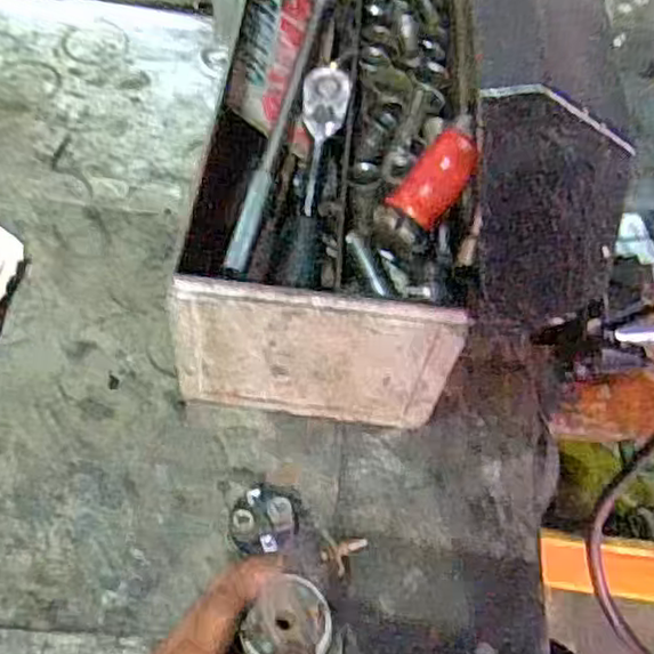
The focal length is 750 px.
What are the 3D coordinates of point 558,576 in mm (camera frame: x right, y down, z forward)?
(335, 362, 1096)

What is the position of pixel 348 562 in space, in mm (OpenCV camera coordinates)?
(14, 159, 505)

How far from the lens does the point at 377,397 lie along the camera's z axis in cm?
53.6

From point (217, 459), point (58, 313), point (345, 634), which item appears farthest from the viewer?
point (58, 313)

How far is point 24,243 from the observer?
631 mm

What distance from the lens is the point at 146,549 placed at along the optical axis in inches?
19.79

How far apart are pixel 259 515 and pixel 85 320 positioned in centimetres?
22.7

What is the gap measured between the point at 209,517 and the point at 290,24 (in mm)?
443

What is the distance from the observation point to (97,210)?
666 mm

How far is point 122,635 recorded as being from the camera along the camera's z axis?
47.0 centimetres

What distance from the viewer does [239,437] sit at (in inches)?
21.88

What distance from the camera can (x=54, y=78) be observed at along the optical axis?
0.757m

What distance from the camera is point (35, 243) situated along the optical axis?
0.633 meters

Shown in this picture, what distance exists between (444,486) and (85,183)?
420mm

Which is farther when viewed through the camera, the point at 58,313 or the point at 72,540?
the point at 58,313

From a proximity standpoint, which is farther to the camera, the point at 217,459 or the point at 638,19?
the point at 638,19

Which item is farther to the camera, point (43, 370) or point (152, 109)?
point (152, 109)

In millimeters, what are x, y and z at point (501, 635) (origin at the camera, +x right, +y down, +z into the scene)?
(113, 201, 491)

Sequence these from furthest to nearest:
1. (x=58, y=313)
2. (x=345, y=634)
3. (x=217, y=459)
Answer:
(x=58, y=313)
(x=217, y=459)
(x=345, y=634)

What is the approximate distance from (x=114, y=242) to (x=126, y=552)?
0.274 meters

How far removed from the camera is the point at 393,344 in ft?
1.559

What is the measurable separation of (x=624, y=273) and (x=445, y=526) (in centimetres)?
27.2

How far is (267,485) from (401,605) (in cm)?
12.2
